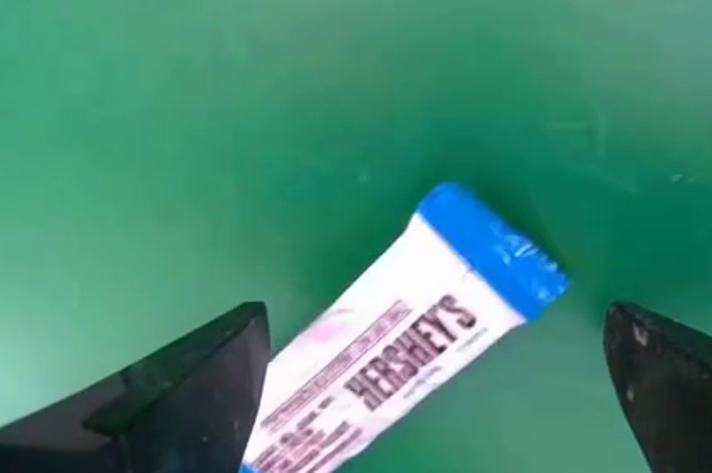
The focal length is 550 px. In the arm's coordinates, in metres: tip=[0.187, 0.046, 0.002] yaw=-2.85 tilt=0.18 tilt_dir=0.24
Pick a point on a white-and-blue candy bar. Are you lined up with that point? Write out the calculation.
White-and-blue candy bar: at (387, 351)
Spot straight below the gripper: (444, 324)
Gap right in the picture: about -0.011 m
Gap up in the picture: about -0.005 m
Picture right, in the arm's axes = (cos(yaw), sin(yaw)) = (cos(-2.85), sin(-2.85)) = (-0.958, -0.287)
Picture up, in the arm's axes = (-sin(yaw), cos(yaw)) = (0.287, -0.958)
Move = gap right * picture right + gap up * picture up = -0.011 * (-0.958, -0.287) + (-0.005) * (0.287, -0.958) = (0.009, 0.008) m
New position = tip + move = (0.187, 0.046) + (0.009, 0.008) = (0.196, 0.054) m
Distance to move = sqrt(0.009^2 + 0.008^2) = 0.012 m
Lined up (within 0.02 m)? 0.012 < 0.02, so yes
